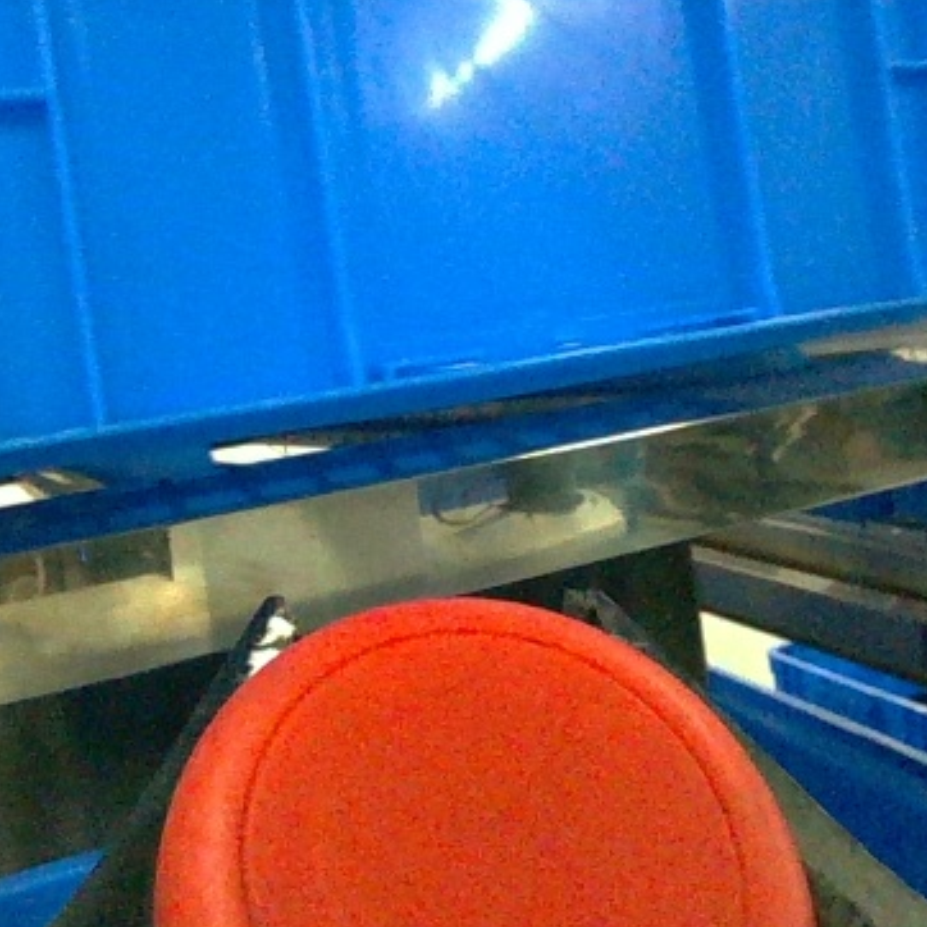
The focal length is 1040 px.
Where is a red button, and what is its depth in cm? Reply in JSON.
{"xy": [485, 813], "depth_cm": 6.5}
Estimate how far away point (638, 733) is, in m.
0.066
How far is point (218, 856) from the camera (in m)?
0.061
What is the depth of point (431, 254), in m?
0.268
